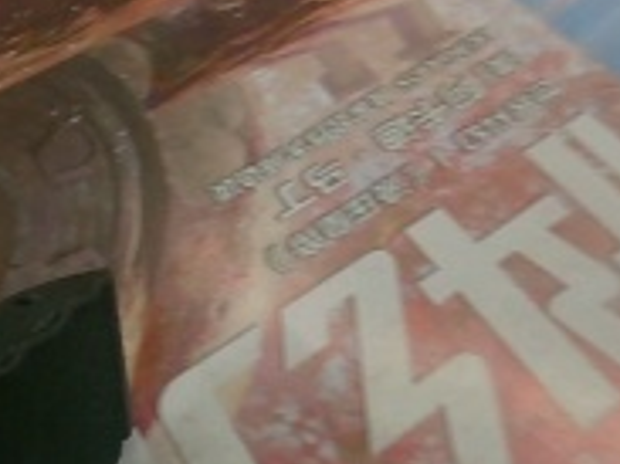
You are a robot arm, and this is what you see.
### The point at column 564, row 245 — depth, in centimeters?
11.7 cm.

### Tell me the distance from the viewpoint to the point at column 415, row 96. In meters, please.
0.139 m.

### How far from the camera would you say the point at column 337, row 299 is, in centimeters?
11.8 cm.

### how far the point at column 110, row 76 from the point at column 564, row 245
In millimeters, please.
93 mm.

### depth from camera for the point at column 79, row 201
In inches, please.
5.3 in.

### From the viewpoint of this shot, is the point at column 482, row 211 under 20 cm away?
Yep.

